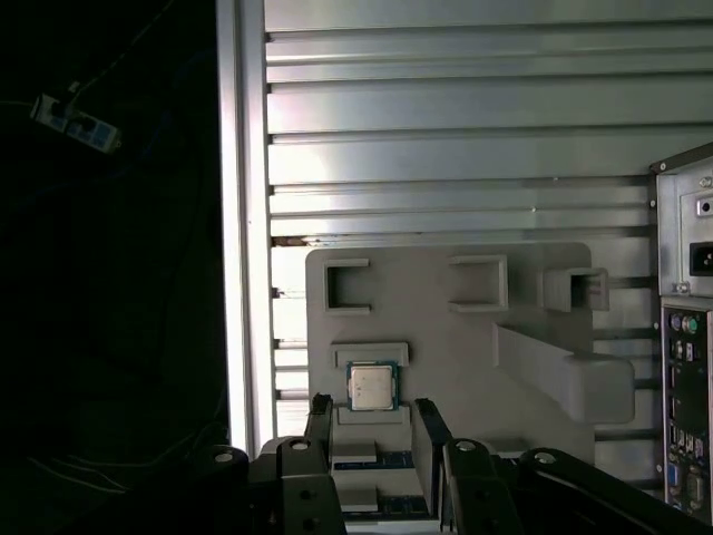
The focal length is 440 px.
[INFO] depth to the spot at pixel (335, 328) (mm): 338
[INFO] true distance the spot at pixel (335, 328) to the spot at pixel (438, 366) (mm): 83
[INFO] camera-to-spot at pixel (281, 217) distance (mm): 346
